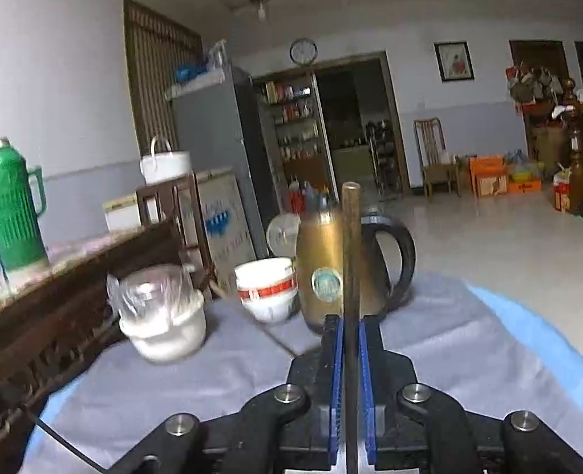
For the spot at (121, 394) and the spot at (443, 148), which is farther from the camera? spot at (443, 148)
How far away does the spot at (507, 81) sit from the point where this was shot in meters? 3.86
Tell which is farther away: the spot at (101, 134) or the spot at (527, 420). spot at (101, 134)
